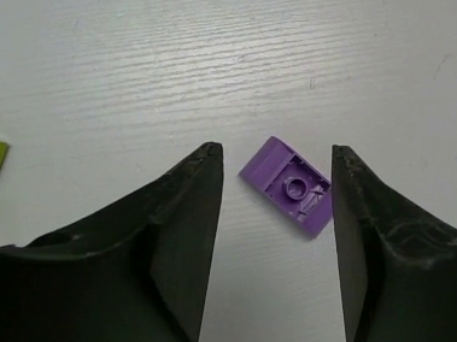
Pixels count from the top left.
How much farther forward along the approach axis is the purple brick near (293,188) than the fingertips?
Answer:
Around 6.1 cm forward.
